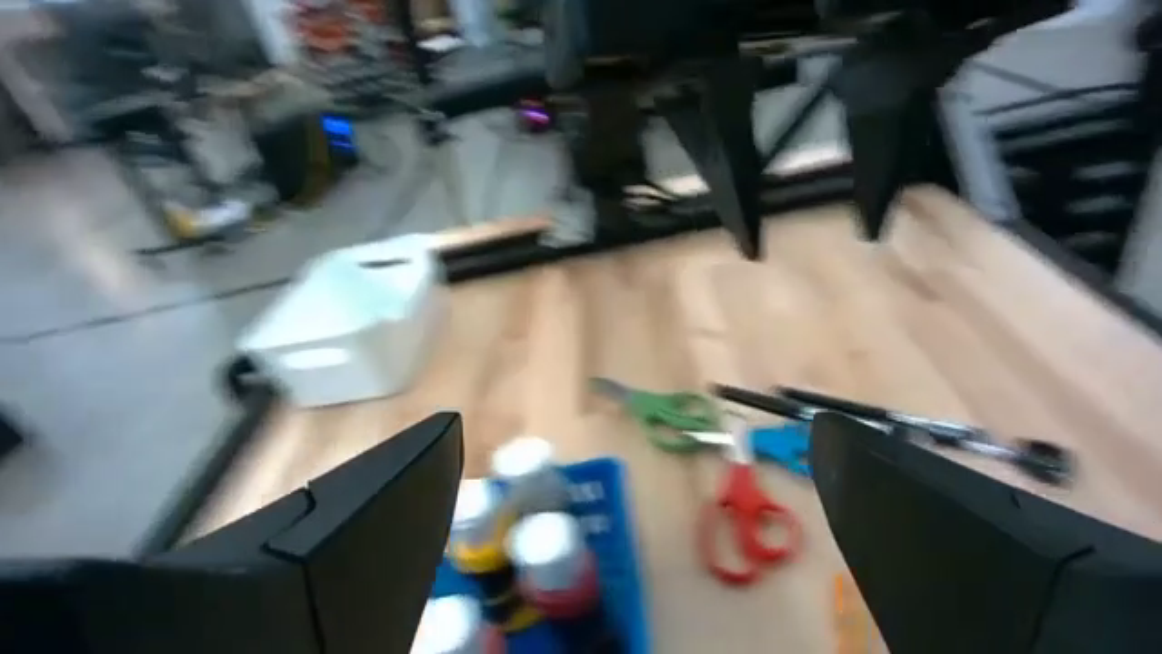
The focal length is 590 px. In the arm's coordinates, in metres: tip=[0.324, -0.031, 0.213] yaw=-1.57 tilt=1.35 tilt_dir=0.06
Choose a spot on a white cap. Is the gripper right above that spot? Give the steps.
White cap: at (547, 544)
Where the gripper would land: below the picture
Error right in the picture ≈ -0.060 m
Error up in the picture ≈ 0.083 m
Picture right, in the arm's axes = (cos(yaw), sin(yaw)) = (cos(-1.57), sin(-1.57)) = (0.001, -1.000)
Picture up, in the arm's axes = (-sin(yaw), cos(yaw)) = (1.000, 0.001)
Move = error right * picture right + error up * picture up = -0.060 * (0.001, -1.000) + 0.083 * (1.000, 0.001) = (0.083, 0.060) m
New position = tip + move = (0.324, -0.031) + (0.083, 0.060) = (0.407, 0.029) m
Length of the move = sqrt(0.083^2 + 0.060^2) = 0.102 m
Lined up (within 0.02 m)? 0.102 >= 0.02, so no
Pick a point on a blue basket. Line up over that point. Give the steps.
Blue basket: at (600, 489)
Where the gripper would land: below the picture
Error right in the picture ≈ -0.048 m
Error up in the picture ≈ 0.161 m
Picture right, in the arm's axes = (cos(yaw), sin(yaw)) = (cos(-1.57), sin(-1.57)) = (0.001, -1.000)
Picture up, in the arm's axes = (-sin(yaw), cos(yaw)) = (1.000, 0.001)
Move = error right * picture right + error up * picture up = -0.048 * (0.001, -1.000) + 0.161 * (1.000, 0.001) = (0.161, 0.048) m
New position = tip + move = (0.324, -0.031) + (0.161, 0.048) = (0.485, 0.017) m
Length of the move = sqrt(0.161^2 + 0.048^2) = 0.168 m
Already lined up (within 0.02 m)? 0.168 >= 0.02, so no
